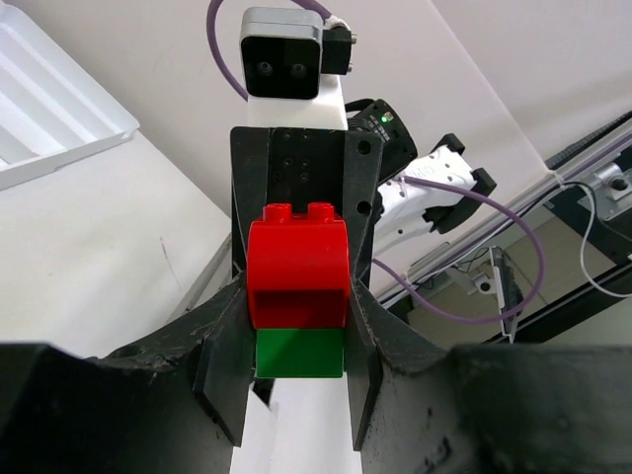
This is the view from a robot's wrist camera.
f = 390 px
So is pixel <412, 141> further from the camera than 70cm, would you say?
no

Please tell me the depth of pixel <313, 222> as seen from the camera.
roughly 13.2cm

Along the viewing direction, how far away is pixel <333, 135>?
roughly 21.4cm

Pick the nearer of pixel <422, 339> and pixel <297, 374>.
pixel <422, 339>

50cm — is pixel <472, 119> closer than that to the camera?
no

